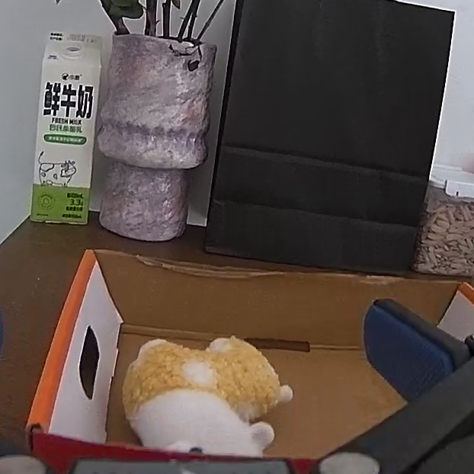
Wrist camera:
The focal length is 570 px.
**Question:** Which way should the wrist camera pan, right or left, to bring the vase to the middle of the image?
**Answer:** left

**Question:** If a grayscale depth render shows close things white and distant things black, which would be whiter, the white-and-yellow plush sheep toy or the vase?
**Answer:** the white-and-yellow plush sheep toy

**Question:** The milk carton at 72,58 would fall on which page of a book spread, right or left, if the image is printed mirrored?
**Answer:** right

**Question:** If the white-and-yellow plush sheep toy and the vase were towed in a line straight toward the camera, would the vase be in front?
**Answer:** no

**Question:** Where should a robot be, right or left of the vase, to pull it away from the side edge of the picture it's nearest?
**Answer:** right

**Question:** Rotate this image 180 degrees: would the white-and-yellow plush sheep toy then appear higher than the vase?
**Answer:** yes

